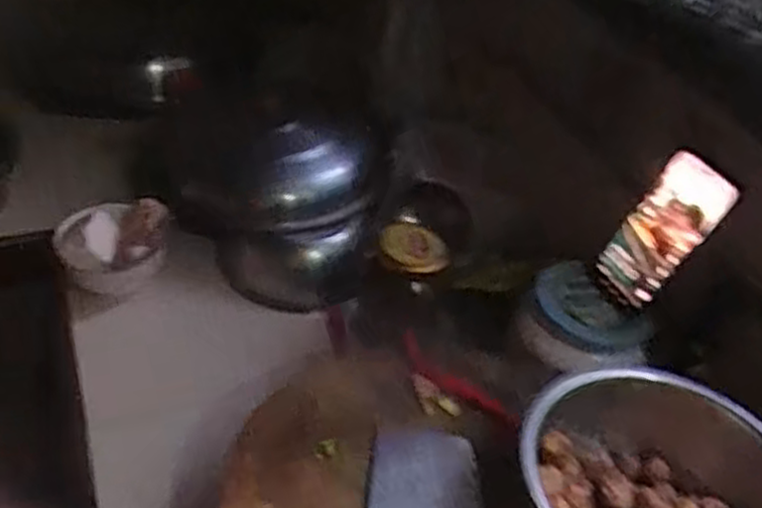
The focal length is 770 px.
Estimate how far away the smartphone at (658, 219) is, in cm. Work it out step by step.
Edges: (713, 168), (611, 299)
Physical size parallel to the image plane ≈ 15.8 cm
Size in pixels = √((713 - 611)² + (299 - 168)²) = 166 px
Distance = focal length × physical size / size in pixels = 770 × 15.8 / 166 = 73.3 cm
